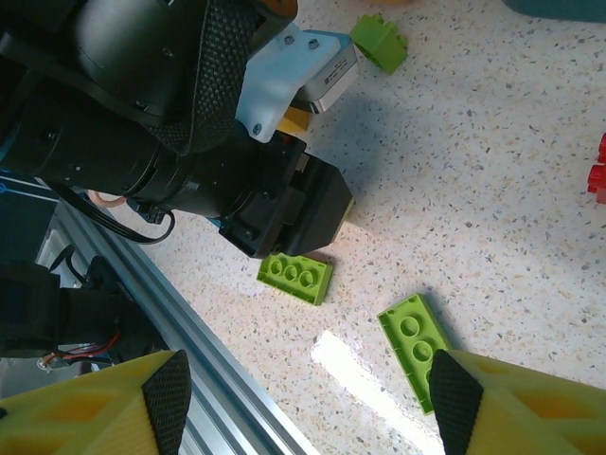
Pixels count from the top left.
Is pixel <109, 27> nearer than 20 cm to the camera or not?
Yes

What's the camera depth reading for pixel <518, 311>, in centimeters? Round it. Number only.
21

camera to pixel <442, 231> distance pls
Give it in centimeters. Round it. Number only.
24

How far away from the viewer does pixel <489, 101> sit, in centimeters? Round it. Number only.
24

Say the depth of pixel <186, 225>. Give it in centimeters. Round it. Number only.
41

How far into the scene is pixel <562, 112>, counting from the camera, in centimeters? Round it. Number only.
21

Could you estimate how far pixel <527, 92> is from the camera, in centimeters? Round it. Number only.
22

